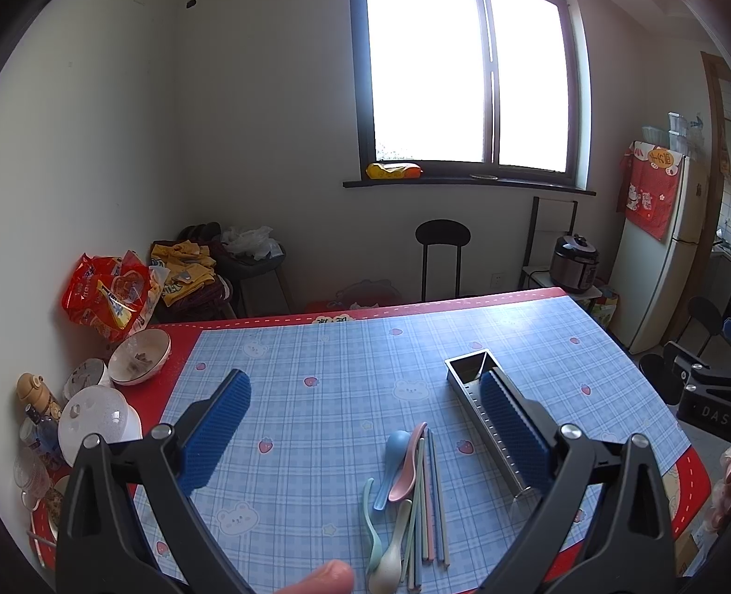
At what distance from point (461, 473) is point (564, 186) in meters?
1.789

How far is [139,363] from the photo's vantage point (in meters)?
0.514

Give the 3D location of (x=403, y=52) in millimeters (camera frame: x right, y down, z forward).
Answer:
(187, -1199, 1017)

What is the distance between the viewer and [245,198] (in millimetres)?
1215

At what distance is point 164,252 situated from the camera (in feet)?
2.920

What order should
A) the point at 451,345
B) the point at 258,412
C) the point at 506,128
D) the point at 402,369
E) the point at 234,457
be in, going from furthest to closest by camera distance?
the point at 506,128 > the point at 451,345 > the point at 402,369 > the point at 258,412 > the point at 234,457

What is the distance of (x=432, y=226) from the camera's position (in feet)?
4.025

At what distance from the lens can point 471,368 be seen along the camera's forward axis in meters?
0.531

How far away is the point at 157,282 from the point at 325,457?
78.7 centimetres

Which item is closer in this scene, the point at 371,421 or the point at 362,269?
the point at 371,421

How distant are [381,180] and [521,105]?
1.002 meters

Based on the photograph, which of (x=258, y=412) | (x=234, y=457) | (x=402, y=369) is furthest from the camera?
(x=402, y=369)

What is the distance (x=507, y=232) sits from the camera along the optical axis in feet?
4.761

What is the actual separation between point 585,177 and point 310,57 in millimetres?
1739

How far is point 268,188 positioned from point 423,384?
3.652 feet

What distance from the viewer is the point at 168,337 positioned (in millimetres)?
598

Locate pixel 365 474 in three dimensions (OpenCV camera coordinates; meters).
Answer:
(0.000, 0.266, 0.372)

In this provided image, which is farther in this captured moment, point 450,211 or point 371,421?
point 450,211

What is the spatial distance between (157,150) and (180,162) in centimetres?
19.4

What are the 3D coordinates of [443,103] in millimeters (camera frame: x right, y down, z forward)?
(400, -988, 1186)

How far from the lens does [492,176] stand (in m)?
1.326

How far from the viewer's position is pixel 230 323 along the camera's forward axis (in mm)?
711

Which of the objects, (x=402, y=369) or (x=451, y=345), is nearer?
(x=402, y=369)
